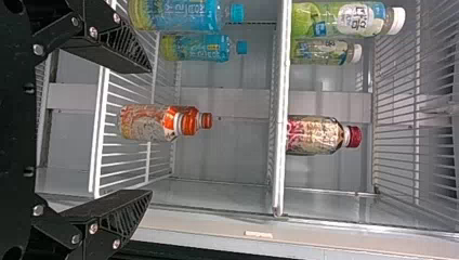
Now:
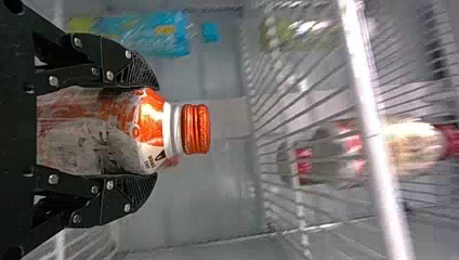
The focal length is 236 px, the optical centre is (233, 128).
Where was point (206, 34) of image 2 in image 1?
[238, 49]
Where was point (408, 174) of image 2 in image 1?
[319, 149]
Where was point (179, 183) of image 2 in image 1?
[214, 142]
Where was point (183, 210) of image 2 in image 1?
[214, 160]
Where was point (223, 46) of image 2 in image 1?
[260, 50]
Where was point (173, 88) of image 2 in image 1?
[220, 78]
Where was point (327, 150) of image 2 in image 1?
hidden
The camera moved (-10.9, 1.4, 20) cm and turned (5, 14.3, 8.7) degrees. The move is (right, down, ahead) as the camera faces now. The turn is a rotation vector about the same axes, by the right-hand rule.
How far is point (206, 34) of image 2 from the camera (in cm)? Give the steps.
Match in image 1: (238, 49)
Lens distortion: small
Without the rotation = (238, 49) rotated by (-5, -14.3, -8.7) degrees = (168, 74)
Disparity in y = 74 - 34 = 40 px
Pixels from centre = 74 - 128 = -54 px
Depth = (focal length * move down - pixels from centre * move ahead) / disparity = (236 * 1.4 - (-54) * 20) / 40 = (330.4 - (-1080)) / 40 = 1410.4 / 40 = 35.3 cm
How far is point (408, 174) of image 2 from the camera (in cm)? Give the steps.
Match in image 1: (319, 149)
Lens distortion: small
Without the rotation = (319, 149) rotated by (-5, -14.3, -8.7) degrees = (261, 160)
Disparity in x = 261 - 408 = -147 px
Pixels from centre = 261 - 233 = 28 px
Depth = (focal length * move right - pixels from centre * move ahead) / disparity = (236 * (-10.9) - 28 * 20) / (-147) = (-2572.4 - 560) / (-147) = -3132.4 / (-147) = 21.3 cm
